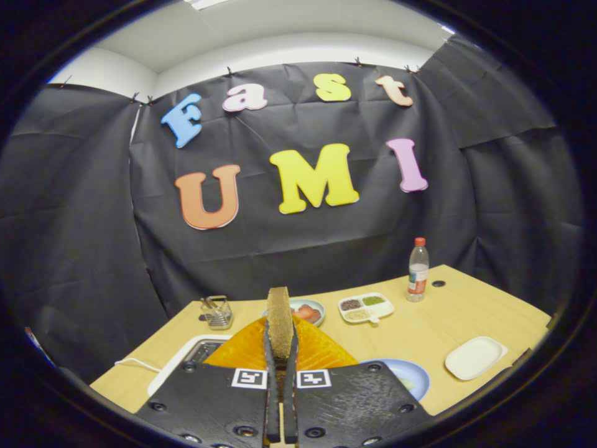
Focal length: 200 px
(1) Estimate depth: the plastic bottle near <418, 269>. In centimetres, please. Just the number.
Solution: 51.6
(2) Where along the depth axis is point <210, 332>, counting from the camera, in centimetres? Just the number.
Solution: 49.4
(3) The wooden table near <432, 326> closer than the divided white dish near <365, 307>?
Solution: Yes.
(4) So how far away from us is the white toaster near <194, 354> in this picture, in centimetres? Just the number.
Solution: 21.5
